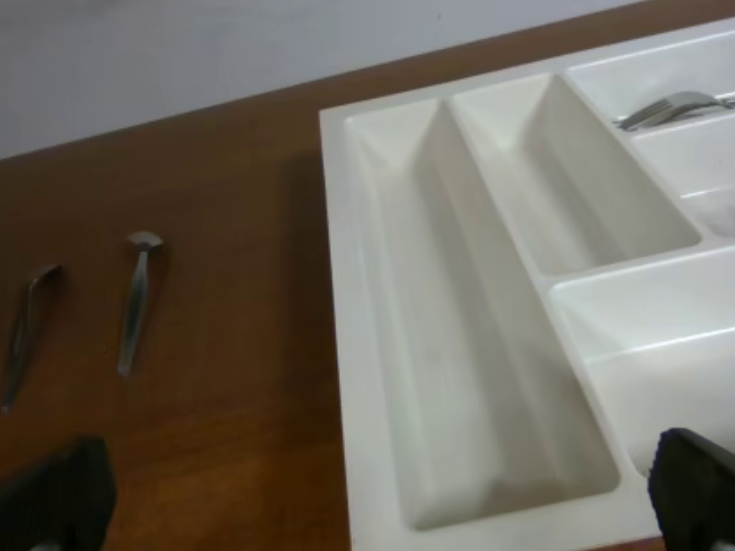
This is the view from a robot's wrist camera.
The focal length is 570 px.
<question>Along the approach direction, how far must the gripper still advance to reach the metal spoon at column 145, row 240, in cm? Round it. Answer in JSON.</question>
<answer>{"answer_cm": 32}</answer>
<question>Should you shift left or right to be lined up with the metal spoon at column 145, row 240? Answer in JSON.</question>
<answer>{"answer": "left"}</answer>
